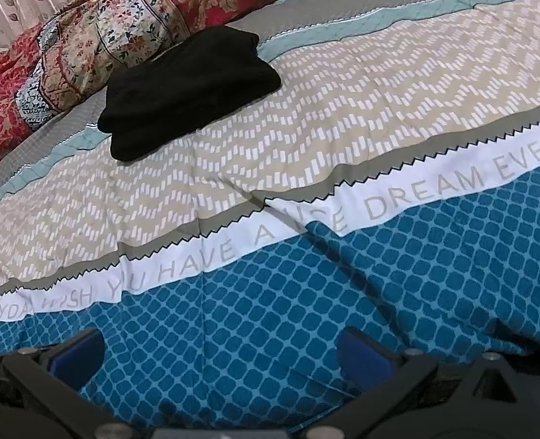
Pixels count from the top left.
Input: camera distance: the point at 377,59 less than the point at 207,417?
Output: Nope
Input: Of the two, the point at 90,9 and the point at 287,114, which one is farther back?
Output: point at 90,9
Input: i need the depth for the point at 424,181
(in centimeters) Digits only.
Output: 23.6
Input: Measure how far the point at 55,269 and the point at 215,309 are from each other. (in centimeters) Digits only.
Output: 22.2
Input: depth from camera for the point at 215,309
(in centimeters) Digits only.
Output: 22.0
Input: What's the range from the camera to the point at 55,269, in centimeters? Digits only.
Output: 33.0
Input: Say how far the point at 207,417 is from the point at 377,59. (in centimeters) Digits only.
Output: 39.1
